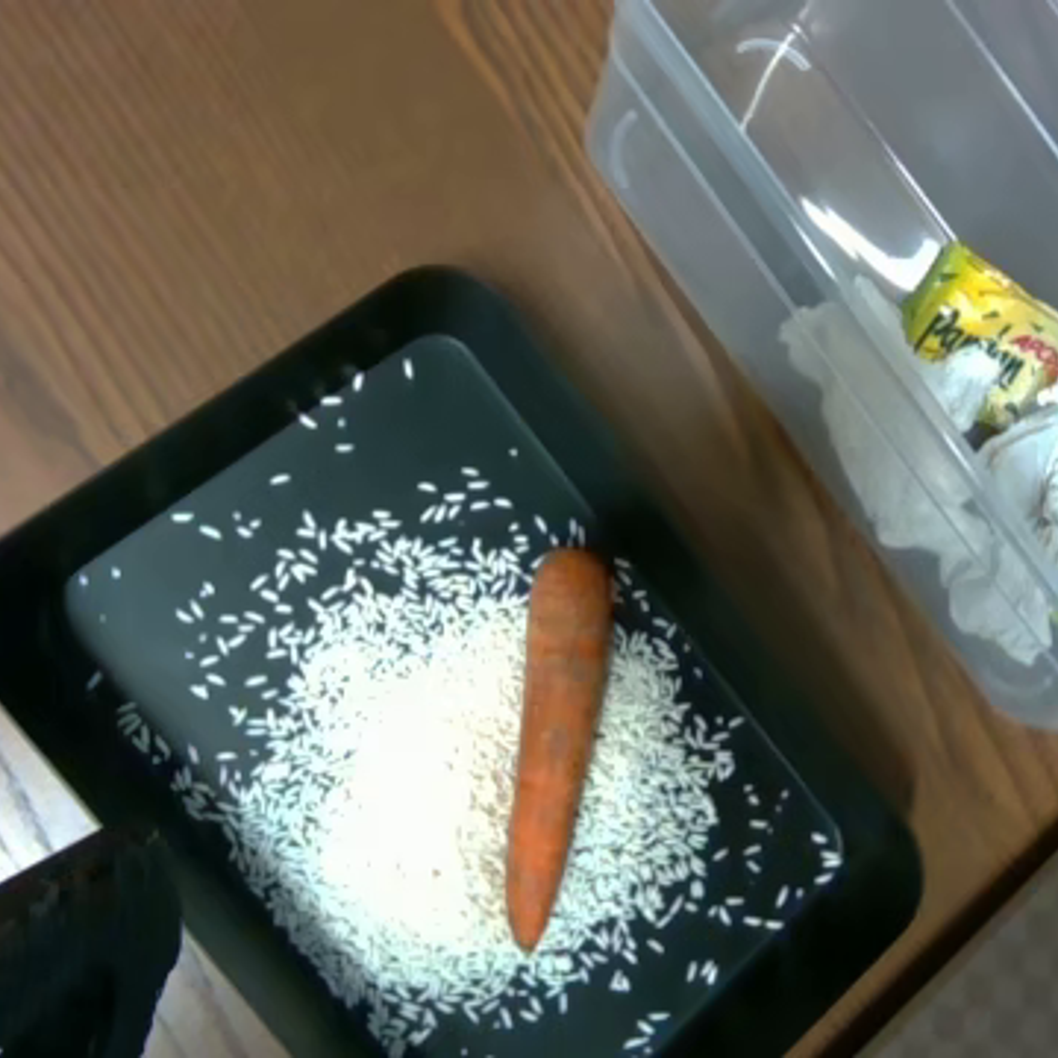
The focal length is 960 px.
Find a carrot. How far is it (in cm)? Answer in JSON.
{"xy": [565, 665], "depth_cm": 31.1}
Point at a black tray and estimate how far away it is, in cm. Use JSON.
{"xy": [36, 630], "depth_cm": 29.6}
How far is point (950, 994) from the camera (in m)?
0.357
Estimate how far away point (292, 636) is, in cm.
31.5
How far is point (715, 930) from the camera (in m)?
0.338
